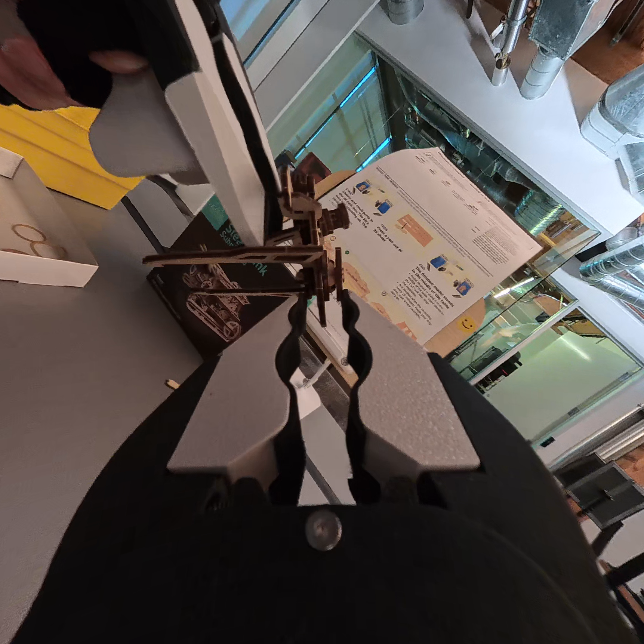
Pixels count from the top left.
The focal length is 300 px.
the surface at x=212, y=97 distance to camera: 4 in.
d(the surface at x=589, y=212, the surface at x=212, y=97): 119 in.
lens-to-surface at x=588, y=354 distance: 142 in.
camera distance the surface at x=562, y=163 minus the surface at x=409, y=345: 86 in.
